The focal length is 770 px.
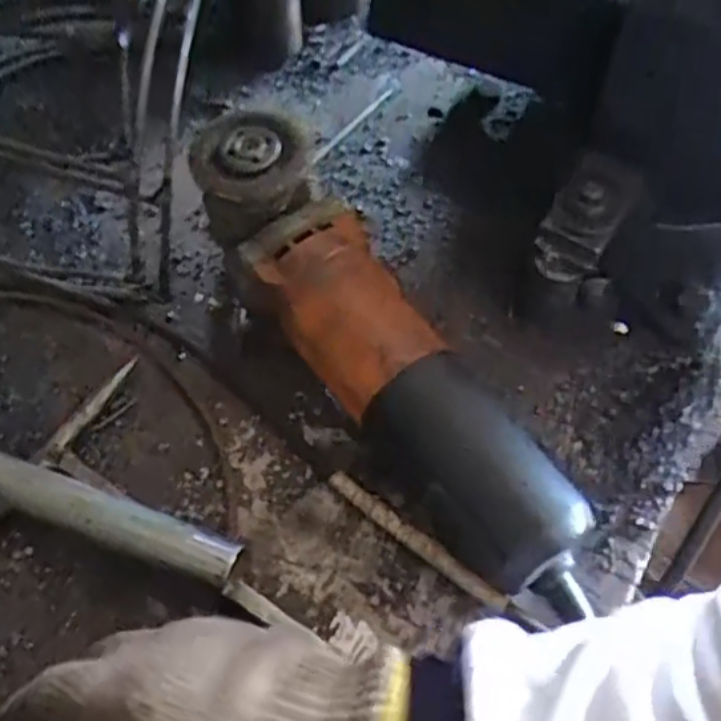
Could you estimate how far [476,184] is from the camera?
19.55 inches

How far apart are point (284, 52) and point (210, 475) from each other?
1.035 feet

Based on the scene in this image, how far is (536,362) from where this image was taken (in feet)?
1.431

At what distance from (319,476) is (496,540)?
0.326ft

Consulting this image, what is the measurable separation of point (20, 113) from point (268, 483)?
1.008ft

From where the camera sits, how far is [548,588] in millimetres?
348

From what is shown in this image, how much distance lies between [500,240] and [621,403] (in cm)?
12.9

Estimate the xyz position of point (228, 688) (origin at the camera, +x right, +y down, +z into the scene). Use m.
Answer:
(-0.045, 0.112, 0.263)

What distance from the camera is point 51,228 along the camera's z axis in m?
0.479

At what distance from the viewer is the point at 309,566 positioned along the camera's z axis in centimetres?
37.5

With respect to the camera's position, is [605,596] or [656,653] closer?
[656,653]

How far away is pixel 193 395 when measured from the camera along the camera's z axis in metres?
0.423

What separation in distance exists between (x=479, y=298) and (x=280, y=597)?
204 millimetres

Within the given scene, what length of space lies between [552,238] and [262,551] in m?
0.218

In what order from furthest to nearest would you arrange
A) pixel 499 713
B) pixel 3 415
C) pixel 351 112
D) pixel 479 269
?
1. pixel 351 112
2. pixel 479 269
3. pixel 3 415
4. pixel 499 713

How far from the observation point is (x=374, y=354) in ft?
1.168

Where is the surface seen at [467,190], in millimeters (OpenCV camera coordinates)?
(69, -110, 497)

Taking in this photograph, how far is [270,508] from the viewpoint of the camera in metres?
0.392

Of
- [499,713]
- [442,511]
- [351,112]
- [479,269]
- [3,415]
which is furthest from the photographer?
[351,112]

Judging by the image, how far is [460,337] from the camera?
44.5cm

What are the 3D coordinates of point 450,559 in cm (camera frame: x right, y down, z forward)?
(4.2, 9.3, 36.1)

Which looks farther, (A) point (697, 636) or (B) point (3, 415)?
(B) point (3, 415)

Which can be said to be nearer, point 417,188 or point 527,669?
point 527,669
